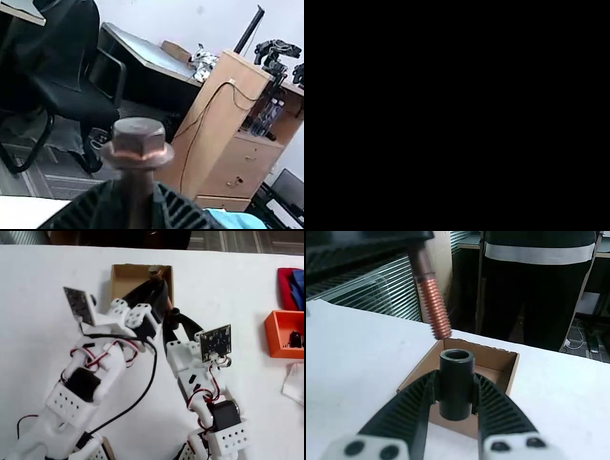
the bolt at column 137, row 149 distance from viewpoint: 0.4 ft.
the point at column 37, row 180 distance from viewpoint: 5.5 ft.
the point at column 188, row 53 distance from viewpoint: 8.3 ft.
the point at column 196, row 128 distance from viewpoint: 6.6 ft.
